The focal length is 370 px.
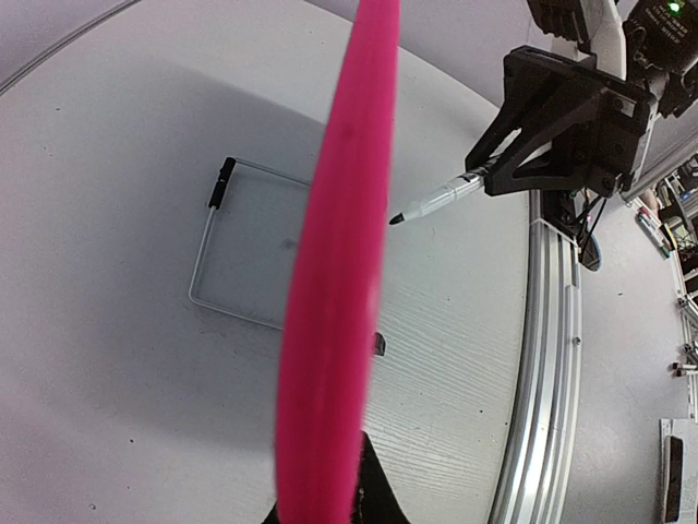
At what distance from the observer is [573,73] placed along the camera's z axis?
0.540 ft

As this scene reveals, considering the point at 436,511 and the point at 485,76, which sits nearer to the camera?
the point at 436,511

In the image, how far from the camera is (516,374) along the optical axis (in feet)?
1.20

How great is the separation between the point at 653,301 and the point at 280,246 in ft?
2.33

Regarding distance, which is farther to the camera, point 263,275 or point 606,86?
point 263,275

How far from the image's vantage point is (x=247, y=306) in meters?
0.30

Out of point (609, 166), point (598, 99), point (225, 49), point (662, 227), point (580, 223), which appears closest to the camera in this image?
point (598, 99)

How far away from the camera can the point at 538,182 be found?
0.18 metres

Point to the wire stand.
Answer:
[235, 257]

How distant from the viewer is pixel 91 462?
20.3 centimetres

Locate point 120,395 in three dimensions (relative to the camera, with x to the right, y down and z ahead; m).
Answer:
(-0.166, 0.106, 0.234)

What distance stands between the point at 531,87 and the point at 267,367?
273mm

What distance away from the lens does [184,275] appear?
0.968 ft

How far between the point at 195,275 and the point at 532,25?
2.161 ft

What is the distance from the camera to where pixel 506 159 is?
0.17 meters

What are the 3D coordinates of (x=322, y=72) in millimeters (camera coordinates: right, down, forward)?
(-24, -256, 480)

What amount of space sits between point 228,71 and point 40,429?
1.435 feet

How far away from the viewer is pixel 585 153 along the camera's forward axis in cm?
18.0
